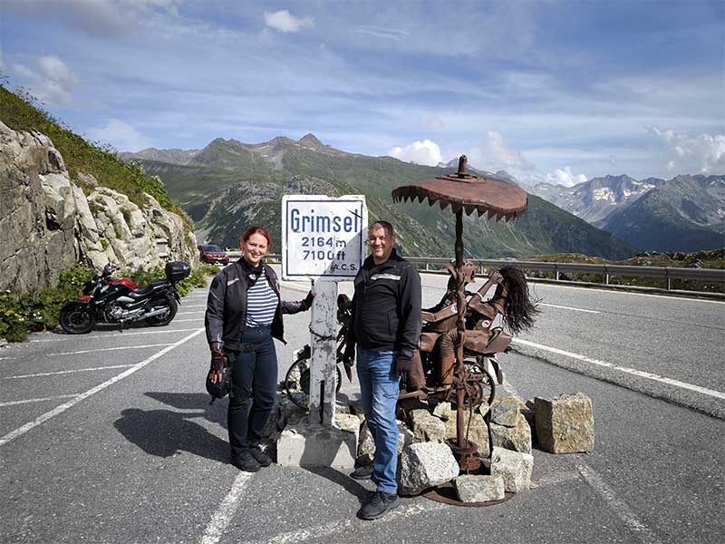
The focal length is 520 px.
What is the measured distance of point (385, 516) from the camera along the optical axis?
365 cm

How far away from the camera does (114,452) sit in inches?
183

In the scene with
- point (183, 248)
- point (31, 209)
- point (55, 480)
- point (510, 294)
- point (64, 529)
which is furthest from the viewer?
point (183, 248)

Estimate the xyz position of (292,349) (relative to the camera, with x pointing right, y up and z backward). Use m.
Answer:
(-1.21, -1.34, -8.91)

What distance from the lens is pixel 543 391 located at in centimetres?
637

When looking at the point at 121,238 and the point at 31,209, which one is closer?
the point at 31,209

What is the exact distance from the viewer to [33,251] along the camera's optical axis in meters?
11.0

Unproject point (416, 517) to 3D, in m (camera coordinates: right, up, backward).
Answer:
(0.38, -1.73, -3.63)

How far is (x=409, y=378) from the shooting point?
471 cm

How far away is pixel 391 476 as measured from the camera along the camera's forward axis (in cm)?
378

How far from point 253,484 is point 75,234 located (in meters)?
11.4

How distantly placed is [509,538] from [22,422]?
4937 millimetres

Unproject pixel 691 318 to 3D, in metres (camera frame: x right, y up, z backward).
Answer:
(7.22, -1.02, -11.30)

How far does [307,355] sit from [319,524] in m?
2.48

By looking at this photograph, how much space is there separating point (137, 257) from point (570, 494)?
1528cm

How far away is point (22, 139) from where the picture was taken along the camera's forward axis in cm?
1238

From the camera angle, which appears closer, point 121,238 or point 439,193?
point 439,193

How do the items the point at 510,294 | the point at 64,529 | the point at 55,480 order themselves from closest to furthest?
the point at 64,529, the point at 55,480, the point at 510,294

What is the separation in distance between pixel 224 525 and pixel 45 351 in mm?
6822

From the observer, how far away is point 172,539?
332 centimetres

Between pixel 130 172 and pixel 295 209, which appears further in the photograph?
pixel 130 172

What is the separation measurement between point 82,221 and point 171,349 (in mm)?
6749

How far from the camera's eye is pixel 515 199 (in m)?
4.33
